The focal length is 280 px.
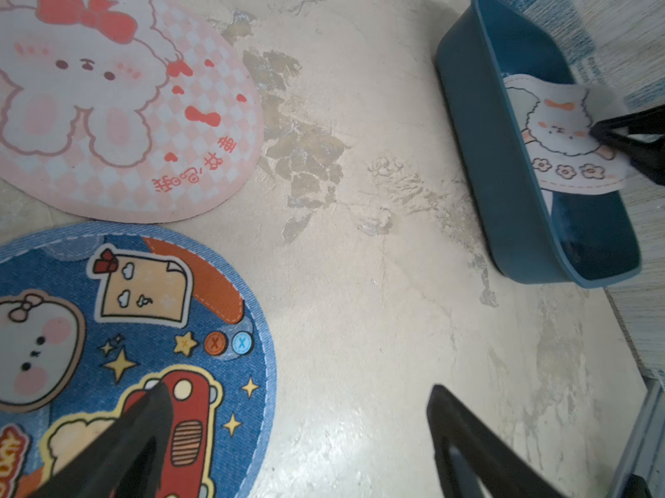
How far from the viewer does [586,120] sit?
357 millimetres

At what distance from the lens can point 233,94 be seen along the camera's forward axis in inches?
8.26

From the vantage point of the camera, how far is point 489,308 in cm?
32.4

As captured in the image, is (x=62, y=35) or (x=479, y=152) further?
(x=479, y=152)

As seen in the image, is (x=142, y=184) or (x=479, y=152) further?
(x=479, y=152)

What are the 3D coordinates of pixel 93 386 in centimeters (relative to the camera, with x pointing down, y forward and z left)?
(6.5, 13.1, 12.1)

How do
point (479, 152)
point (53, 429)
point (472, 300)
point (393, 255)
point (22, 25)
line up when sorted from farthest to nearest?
point (479, 152), point (472, 300), point (393, 255), point (22, 25), point (53, 429)

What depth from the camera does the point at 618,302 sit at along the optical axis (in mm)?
530

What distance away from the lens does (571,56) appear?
0.513m

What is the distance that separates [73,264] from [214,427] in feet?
0.375

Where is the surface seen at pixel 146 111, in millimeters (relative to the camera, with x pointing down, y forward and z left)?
(-85, 171, 123)

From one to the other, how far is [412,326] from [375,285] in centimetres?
5.0

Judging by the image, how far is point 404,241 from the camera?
0.908ft

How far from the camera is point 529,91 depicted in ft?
1.244

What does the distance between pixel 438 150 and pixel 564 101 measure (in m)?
0.173

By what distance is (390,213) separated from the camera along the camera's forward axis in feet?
0.905

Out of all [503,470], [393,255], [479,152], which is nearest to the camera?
[503,470]

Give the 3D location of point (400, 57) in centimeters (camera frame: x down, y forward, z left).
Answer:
(-22.3, 34.8, -8.2)

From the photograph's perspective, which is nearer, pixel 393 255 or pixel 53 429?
pixel 53 429

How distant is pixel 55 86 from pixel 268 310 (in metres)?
0.180

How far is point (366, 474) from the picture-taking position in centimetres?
20.2

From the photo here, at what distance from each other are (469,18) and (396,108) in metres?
0.134

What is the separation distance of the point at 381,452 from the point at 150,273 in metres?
0.198
